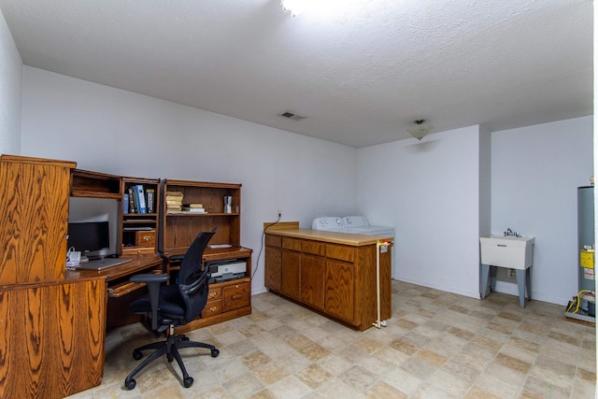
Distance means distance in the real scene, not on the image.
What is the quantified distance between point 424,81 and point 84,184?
327 cm

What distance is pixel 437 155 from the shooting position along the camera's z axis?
4.23 metres

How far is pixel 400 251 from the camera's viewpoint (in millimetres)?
4684

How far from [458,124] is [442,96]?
1.21 metres

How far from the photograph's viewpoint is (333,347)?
2439 mm

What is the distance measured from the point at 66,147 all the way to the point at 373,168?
14.7 ft

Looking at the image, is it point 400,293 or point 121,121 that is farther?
point 400,293

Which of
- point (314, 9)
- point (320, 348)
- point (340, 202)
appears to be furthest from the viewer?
point (340, 202)

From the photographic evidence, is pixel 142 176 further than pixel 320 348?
Yes

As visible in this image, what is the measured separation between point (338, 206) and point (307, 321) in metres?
2.51

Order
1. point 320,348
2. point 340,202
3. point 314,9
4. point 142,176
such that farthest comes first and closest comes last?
1. point 340,202
2. point 142,176
3. point 320,348
4. point 314,9

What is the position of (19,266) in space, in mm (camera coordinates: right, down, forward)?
(-1752, 421, 1679)

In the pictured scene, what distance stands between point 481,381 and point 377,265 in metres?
1.20

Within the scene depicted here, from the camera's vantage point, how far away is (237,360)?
2.22 meters

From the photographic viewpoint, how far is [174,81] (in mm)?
2602

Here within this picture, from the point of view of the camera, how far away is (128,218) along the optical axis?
8.90 feet

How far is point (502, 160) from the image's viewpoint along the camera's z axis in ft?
13.3

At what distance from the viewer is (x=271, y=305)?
3447mm

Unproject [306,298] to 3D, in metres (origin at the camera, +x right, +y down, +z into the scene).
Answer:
(0.09, 1.20, 3.25)

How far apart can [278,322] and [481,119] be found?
3625 millimetres

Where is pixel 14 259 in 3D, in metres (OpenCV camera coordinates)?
(-1.77, 0.37, 1.67)

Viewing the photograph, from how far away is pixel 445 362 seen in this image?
222 cm
